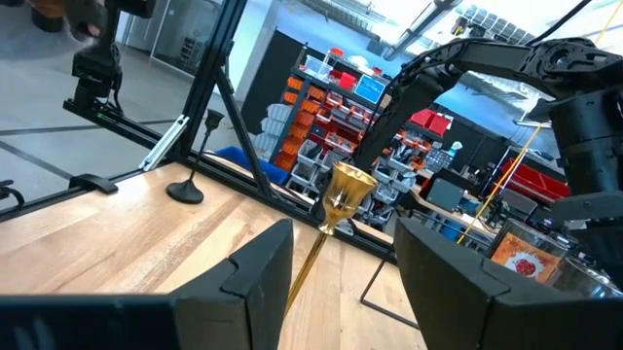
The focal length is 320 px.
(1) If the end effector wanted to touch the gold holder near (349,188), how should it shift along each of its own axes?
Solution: right: 13 mm, then down: 22 mm, then forward: 90 mm
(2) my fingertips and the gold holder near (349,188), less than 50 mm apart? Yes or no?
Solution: no
